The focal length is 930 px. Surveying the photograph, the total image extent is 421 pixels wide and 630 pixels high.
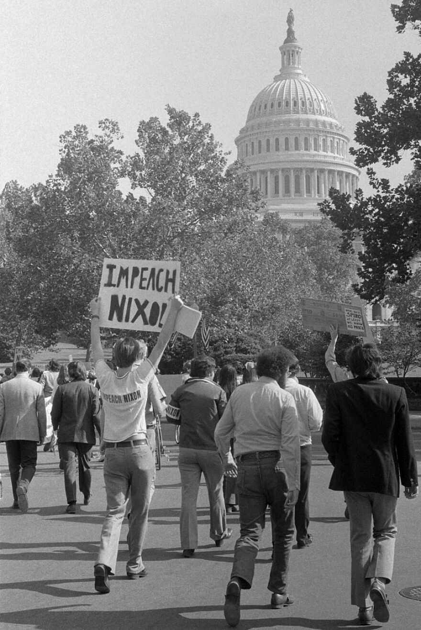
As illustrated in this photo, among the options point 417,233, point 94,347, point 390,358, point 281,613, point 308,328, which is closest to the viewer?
point 281,613

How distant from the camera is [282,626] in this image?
18.1ft

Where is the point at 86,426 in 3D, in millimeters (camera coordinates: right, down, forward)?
(-1430, 1292, 10773)

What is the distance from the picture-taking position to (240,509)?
6164mm

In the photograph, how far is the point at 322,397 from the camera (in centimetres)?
4728

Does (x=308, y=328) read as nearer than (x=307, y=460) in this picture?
No

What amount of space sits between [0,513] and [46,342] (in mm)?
37415

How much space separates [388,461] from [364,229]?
71.6 ft

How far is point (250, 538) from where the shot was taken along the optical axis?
236 inches

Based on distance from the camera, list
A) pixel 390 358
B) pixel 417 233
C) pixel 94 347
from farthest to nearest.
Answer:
pixel 390 358 > pixel 417 233 > pixel 94 347

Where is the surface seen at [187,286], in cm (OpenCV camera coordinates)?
(-93, -118, 3794)

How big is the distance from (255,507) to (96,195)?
33143mm

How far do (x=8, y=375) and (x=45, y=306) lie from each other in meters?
18.6

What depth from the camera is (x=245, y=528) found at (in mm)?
6078

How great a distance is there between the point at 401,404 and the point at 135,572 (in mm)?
2378

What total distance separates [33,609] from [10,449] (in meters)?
4.81

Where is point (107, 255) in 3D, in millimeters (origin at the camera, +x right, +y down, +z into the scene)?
(-4237, -2459, 38469)

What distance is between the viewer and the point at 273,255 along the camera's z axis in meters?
61.0

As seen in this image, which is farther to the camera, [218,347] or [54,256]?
[218,347]

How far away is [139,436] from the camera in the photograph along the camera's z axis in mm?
6688

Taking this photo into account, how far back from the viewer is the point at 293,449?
6.10 m

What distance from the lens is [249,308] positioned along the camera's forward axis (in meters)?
43.0

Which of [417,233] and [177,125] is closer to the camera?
[417,233]
